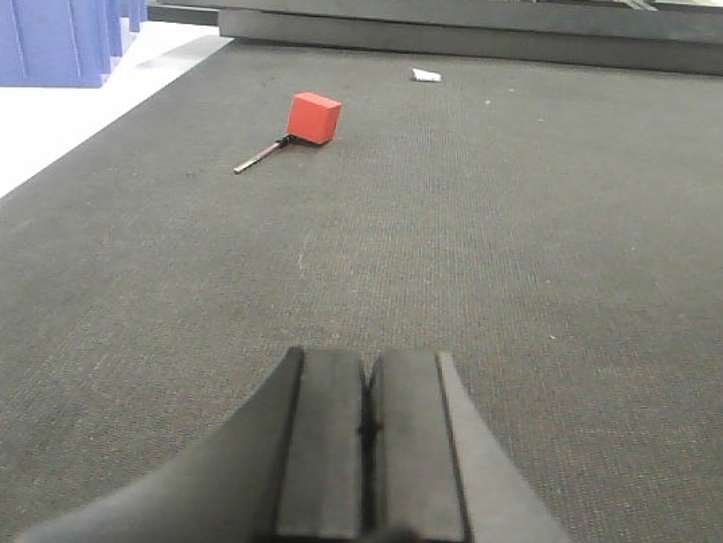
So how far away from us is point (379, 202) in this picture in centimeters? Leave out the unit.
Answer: 49.5
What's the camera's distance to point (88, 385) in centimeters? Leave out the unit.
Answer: 29.7
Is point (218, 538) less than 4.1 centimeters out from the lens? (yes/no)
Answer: No.
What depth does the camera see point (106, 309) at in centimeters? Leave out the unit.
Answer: 35.2
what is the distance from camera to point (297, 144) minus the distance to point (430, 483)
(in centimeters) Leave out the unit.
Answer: 51.5
